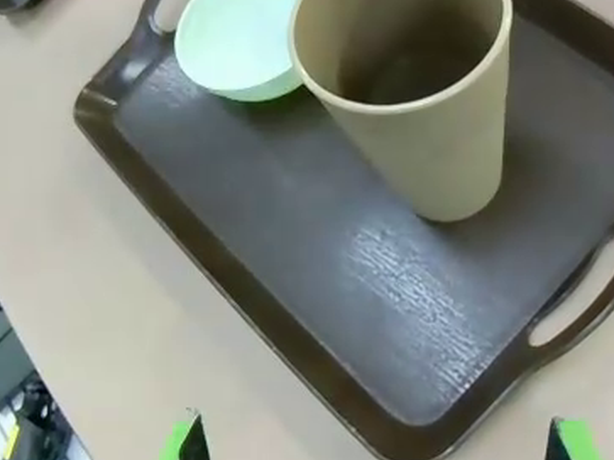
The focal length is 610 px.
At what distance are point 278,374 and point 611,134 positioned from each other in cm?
25.2

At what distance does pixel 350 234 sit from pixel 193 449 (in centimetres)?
25.8

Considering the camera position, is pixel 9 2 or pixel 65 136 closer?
pixel 65 136

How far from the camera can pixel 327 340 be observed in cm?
36.0

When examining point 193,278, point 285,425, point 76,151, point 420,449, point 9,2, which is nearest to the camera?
point 420,449

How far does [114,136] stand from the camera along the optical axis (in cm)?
45.8

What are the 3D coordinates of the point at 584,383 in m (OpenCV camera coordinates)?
(0.151, 0.084, 0.305)

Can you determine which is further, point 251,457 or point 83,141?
point 83,141

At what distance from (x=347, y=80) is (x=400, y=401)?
17.9 cm

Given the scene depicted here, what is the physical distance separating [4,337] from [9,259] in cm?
19.8

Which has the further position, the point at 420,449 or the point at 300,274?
the point at 300,274

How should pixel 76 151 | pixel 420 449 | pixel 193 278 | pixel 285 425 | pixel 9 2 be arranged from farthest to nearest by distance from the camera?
pixel 9 2
pixel 76 151
pixel 193 278
pixel 285 425
pixel 420 449

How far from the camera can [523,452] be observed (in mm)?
306

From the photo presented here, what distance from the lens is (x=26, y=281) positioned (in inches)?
18.44

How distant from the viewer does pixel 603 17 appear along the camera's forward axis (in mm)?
362

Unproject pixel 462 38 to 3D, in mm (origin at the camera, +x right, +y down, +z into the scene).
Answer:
(74, -95, 284)

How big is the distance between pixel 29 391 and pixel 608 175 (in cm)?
55.6

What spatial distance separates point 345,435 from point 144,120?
0.28 meters

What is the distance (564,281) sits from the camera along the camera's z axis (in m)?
0.32

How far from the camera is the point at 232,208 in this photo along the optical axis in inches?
16.10

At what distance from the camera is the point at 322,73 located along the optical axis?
0.26 meters

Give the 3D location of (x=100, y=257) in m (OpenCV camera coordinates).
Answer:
(-0.156, 0.020, 0.446)

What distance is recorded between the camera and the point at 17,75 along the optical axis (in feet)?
1.81
